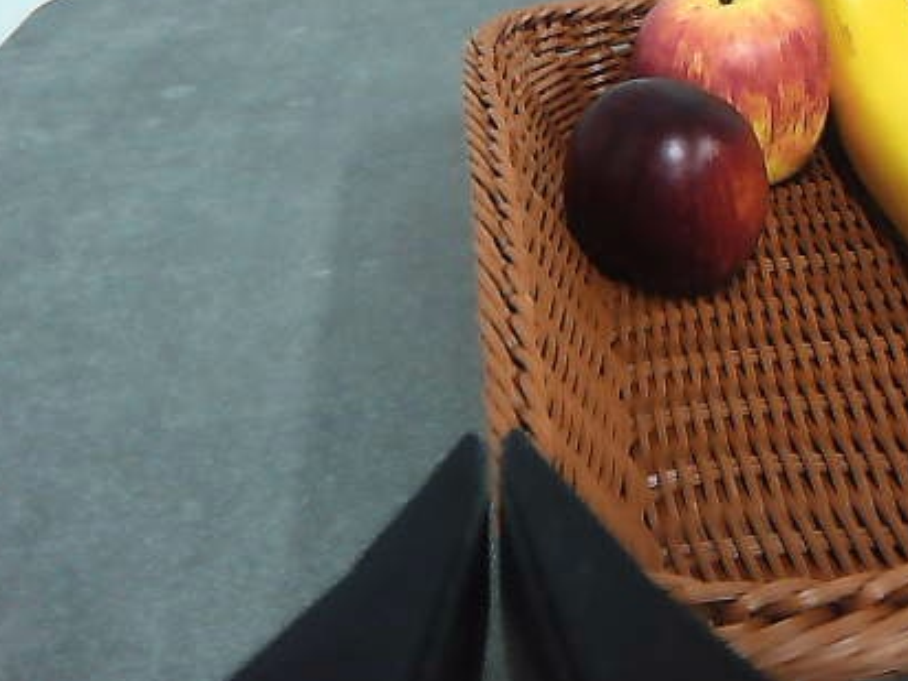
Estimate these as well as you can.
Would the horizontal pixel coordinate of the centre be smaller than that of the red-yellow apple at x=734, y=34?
Yes
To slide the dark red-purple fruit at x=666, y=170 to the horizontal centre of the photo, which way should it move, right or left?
Left
